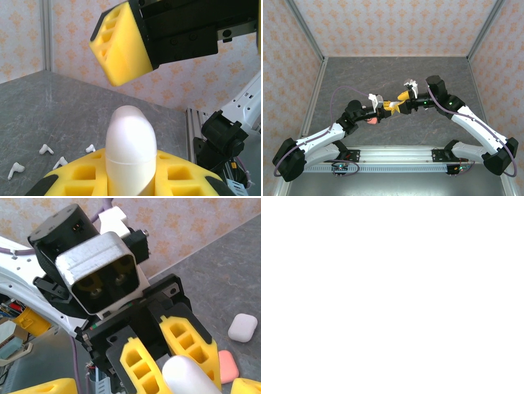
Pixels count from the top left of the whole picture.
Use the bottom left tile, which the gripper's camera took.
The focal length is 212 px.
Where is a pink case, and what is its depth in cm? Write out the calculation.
Location: (227, 367)
Endpoints: (228, 351), (230, 381)
Apparent size = √((230 - 228)² + (381 - 351)²) = 30 px
Real size ≈ 5.5 cm
Depth = focal length × real size / apparent size = 212 × 5.5 / 30 = 38.9 cm
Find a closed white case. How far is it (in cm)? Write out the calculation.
Location: (242, 327)
Endpoints: (236, 340), (249, 314)
Apparent size = √((249 - 236)² + (340 - 314)²) = 29 px
Real size ≈ 5.9 cm
Depth = focal length × real size / apparent size = 212 × 5.9 / 29 = 43.1 cm
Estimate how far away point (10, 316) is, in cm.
75.3
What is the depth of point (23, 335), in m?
0.827
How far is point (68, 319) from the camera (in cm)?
41.4
